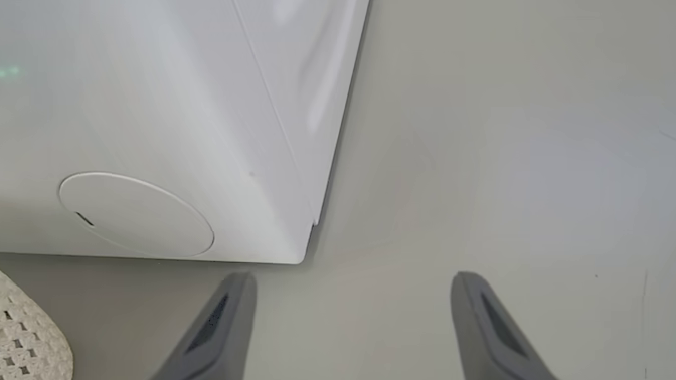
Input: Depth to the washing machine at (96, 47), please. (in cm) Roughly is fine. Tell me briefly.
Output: Close to 22cm.
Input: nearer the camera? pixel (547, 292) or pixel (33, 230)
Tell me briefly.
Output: Closer: pixel (547, 292)
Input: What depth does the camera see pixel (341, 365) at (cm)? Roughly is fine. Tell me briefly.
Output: 33cm from the camera.
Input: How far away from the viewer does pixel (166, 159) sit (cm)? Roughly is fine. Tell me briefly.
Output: Maybe 28cm.
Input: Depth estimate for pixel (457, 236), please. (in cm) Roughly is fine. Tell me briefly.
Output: It's roughly 37cm from the lens.
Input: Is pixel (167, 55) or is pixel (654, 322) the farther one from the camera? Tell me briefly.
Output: Pixel (654, 322), it's more distant.
